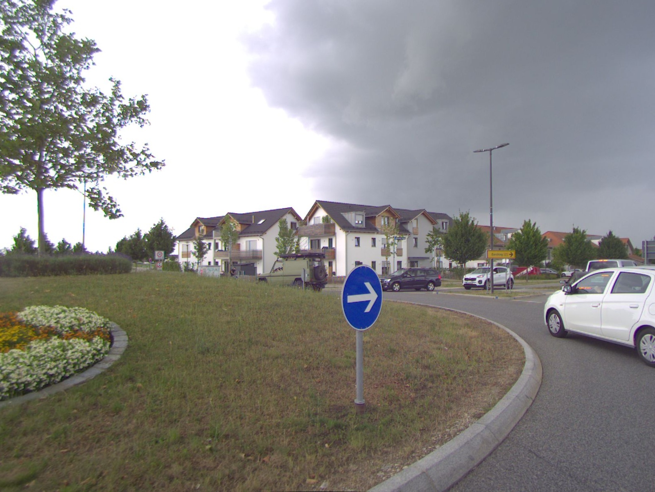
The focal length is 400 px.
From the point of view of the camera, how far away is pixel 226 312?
6645mm

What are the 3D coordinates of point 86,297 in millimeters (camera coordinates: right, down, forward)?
(-3803, 789, 6325)

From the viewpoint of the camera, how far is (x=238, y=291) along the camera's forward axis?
28.4 feet

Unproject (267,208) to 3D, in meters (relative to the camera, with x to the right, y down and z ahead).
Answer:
(-9.38, -5.48, 62.21)

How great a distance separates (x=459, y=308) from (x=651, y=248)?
234ft

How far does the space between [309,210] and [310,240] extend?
4.10 metres

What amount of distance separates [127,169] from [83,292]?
6147mm

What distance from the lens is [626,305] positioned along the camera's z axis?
21.3 feet

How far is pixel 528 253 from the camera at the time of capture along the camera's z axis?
149 ft

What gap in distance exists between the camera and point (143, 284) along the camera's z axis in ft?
27.3

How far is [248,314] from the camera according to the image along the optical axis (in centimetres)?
660

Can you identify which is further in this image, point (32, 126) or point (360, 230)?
point (360, 230)

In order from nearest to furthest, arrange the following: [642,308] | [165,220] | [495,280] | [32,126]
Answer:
[642,308], [32,126], [495,280], [165,220]

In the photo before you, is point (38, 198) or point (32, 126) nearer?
point (32, 126)

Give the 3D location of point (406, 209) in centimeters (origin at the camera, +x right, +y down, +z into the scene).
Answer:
(1148, -513, 5903)

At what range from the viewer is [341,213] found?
2032 inches

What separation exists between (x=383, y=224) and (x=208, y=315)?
38835 mm

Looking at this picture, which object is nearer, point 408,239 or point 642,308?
point 642,308

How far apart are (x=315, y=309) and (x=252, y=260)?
5015 centimetres

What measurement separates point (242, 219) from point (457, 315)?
170ft

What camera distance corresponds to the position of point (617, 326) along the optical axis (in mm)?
6688

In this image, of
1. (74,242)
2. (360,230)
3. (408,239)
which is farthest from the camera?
(74,242)

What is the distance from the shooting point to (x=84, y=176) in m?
12.5
